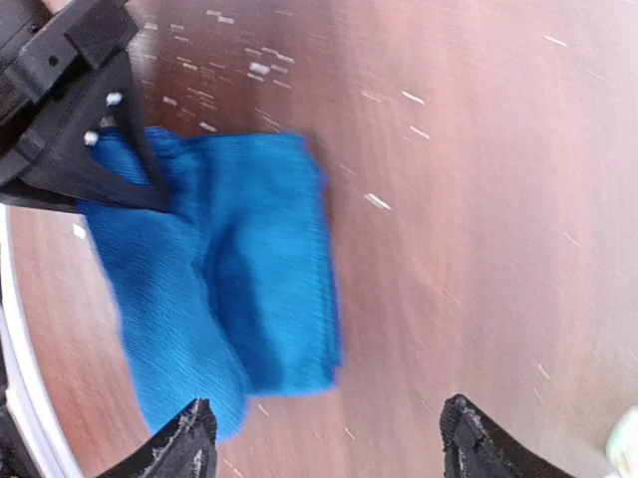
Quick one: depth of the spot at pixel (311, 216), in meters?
0.17 meters
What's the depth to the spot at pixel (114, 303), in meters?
0.17 meters
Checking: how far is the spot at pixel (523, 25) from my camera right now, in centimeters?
20 centimeters
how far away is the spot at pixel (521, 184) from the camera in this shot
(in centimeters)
20 centimeters
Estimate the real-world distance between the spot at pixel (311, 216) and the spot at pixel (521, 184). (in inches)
6 inches
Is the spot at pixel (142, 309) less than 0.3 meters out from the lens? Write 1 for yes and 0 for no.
1
